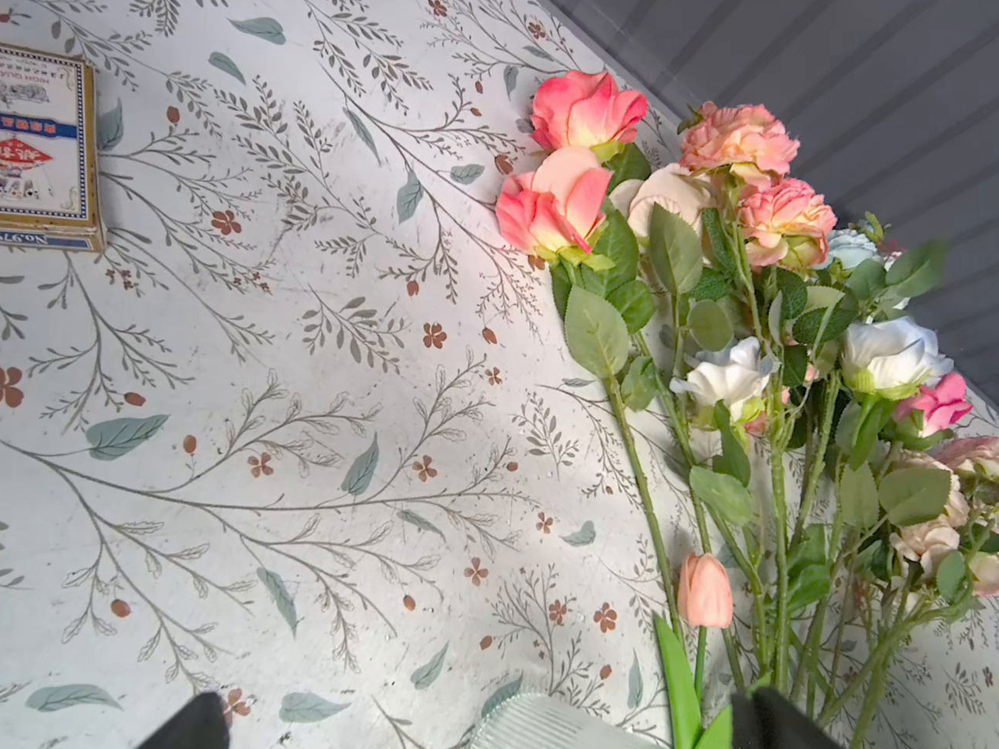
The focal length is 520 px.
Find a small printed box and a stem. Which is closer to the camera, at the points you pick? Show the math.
Small printed box: pixel (9, 99), depth ≈ 23.7 cm
Stem: pixel (614, 390), depth ≈ 35.7 cm
Depths: 23.7 < 35.7
Closer: small printed box
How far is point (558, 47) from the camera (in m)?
0.45
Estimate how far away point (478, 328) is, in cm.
34.1
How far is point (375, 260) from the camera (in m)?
0.32
